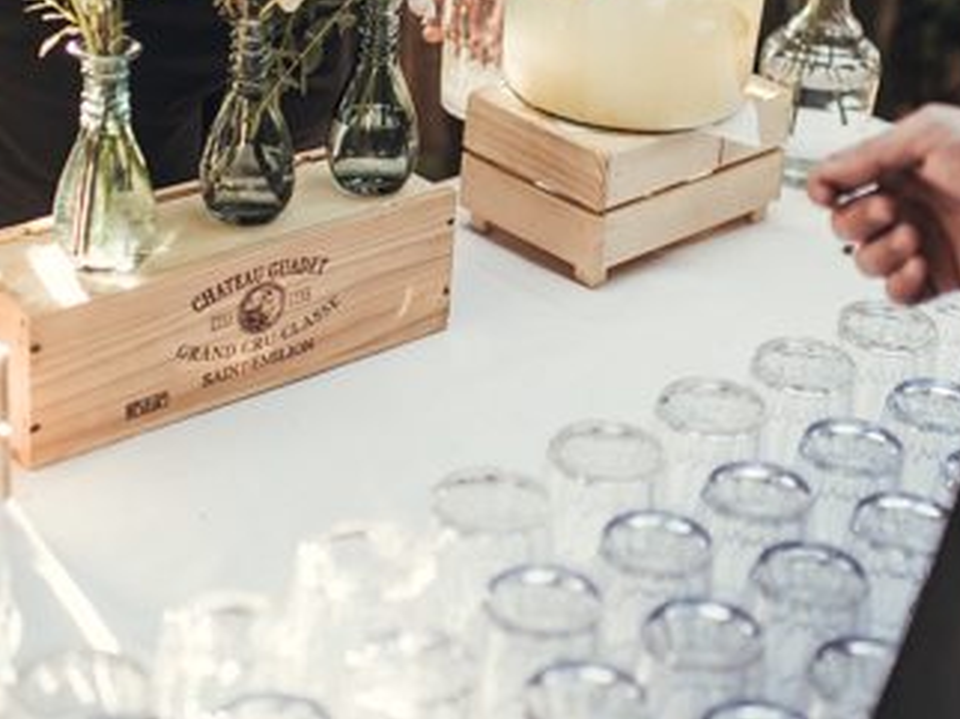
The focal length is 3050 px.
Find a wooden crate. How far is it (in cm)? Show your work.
Location: (207, 308)
Edges: (10, 362), (451, 249)
Span in pixels = sqrt((451 - 10)^2 + (362 - 249)^2) = 455 px
Real span ≈ 29.2 cm
Depth = focal length * real span / span in pixels = 3050 * 29.2 / 455 = 195.7 cm
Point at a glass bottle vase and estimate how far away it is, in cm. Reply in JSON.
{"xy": [824, 58], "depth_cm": 245.1}
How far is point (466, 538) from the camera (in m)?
1.654
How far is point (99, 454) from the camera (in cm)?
190.5
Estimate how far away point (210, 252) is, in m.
1.951
